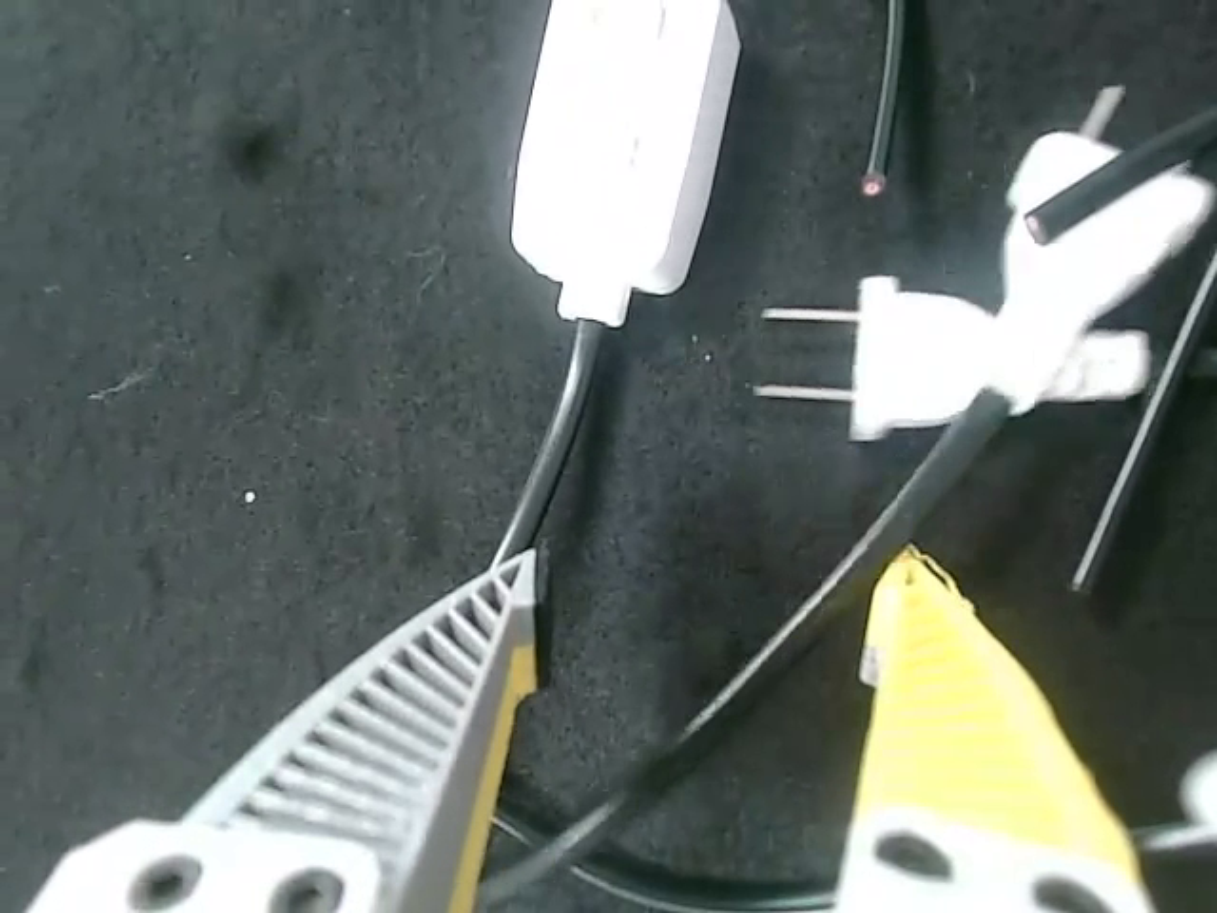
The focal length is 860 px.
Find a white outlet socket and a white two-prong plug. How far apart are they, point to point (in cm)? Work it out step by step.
White outlet socket: at (626, 134), depth: about 14.0 cm
White two-prong plug: at (934, 360), depth: about 12.9 cm
Difference across the image: about 5.9 cm
Depth difference = 14.0 - 12.9 = 1.1 cm
Total distance = sqrt(difference across the image^2 + depth difference^2) = sqrt(5.9^2 + 1.1^2) = 6.0 cm
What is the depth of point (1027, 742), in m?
0.088
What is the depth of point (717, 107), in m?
0.145
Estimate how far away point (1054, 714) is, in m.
0.126
